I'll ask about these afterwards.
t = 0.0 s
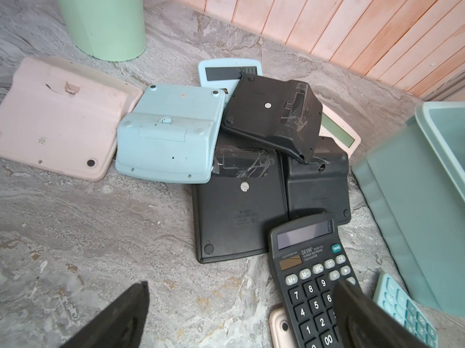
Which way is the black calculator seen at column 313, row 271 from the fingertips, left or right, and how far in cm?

Right: 9.3 centimetres.

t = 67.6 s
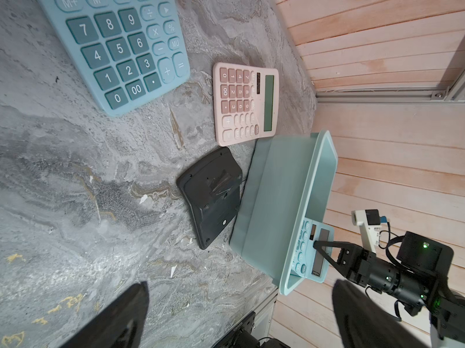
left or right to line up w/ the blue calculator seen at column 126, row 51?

Left.

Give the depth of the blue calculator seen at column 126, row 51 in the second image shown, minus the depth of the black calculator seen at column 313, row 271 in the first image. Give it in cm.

-6.6 centimetres.

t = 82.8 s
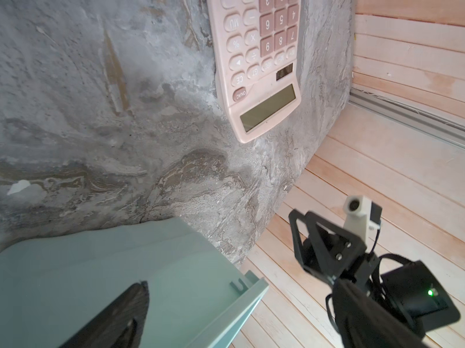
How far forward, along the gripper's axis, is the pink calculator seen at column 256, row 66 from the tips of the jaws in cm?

16.7 centimetres.

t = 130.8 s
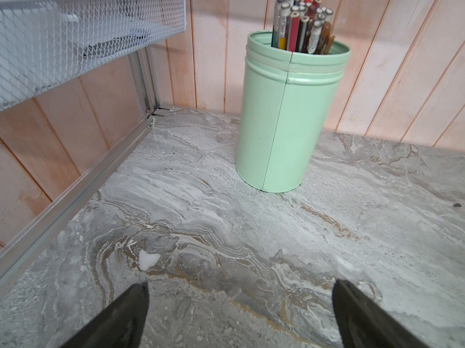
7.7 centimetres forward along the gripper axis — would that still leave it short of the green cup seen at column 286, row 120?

Yes.

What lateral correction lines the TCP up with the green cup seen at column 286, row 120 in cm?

Right: 4.6 centimetres.

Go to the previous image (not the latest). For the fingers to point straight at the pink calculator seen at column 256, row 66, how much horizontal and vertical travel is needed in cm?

Right: 1.7 centimetres, up: 9.3 centimetres.

